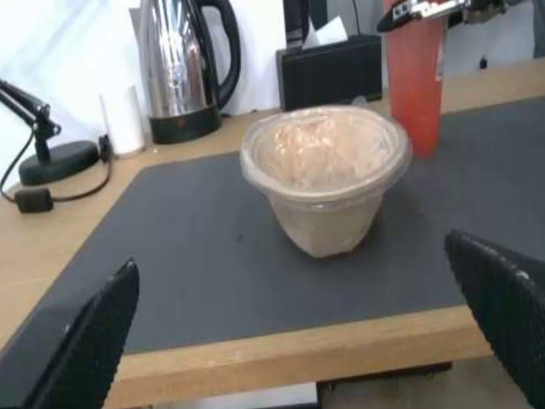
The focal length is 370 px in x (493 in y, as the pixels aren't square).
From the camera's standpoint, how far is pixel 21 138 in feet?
2.876

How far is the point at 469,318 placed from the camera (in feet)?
0.798

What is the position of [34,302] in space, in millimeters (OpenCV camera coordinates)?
(-221, 69, 333)

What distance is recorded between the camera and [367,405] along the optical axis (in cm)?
117.9

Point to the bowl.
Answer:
(325,174)

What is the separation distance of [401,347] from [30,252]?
1.350 ft

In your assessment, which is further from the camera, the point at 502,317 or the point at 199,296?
the point at 199,296

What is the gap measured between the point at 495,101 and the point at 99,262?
616 millimetres

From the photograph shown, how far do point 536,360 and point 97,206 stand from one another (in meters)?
0.531

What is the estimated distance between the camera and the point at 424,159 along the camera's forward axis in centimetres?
47.0

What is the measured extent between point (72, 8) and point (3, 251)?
0.522 meters

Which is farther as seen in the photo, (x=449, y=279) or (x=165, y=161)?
(x=165, y=161)

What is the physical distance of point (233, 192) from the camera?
47.9cm

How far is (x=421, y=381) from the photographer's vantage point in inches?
48.63

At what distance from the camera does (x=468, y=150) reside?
0.469 metres

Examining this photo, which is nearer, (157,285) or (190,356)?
(190,356)

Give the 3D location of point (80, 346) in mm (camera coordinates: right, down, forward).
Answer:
(-42, 23, 78)

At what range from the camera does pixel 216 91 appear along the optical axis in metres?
0.774
